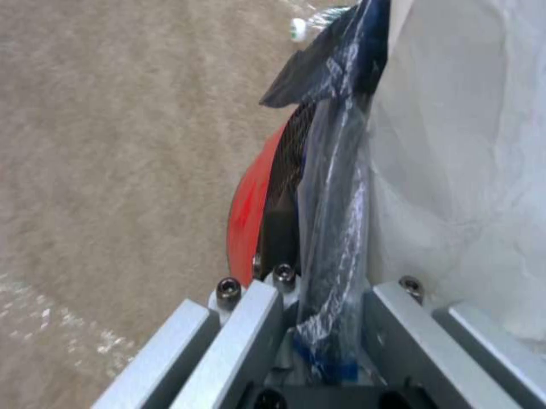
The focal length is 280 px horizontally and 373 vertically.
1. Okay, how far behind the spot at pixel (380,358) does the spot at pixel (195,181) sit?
35.1 cm.
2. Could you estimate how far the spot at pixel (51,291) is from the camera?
34.7 cm.
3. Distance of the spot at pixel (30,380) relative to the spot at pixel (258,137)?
39.4 cm.
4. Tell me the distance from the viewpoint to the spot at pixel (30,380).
31.7 cm.
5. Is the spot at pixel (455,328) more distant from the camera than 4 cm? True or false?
True.
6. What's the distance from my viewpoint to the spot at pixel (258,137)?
49.9 cm.
